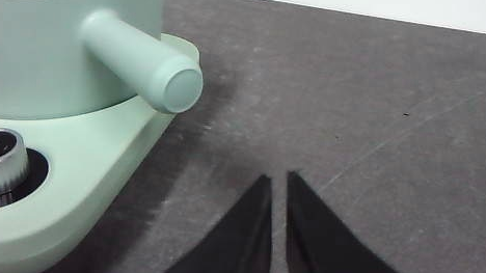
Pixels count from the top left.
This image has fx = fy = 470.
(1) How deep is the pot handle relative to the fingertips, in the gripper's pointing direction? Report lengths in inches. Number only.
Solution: 4.8
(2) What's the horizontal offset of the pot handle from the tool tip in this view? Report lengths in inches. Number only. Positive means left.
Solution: +2.8
